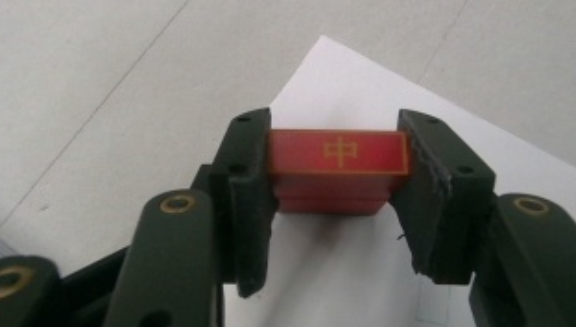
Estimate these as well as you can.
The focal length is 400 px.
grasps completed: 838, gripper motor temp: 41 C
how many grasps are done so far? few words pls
838 grasps
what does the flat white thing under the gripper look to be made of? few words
Probably paper
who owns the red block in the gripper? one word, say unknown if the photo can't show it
Unknown
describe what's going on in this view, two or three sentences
Two dark gripper jaws are closed around a small red block with a gold Chinese character and gold edging on it. Below it, a white sheet lies on a pale grey surface with thin dark lines running across it.
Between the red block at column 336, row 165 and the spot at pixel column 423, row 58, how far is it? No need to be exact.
about 7 centimetres
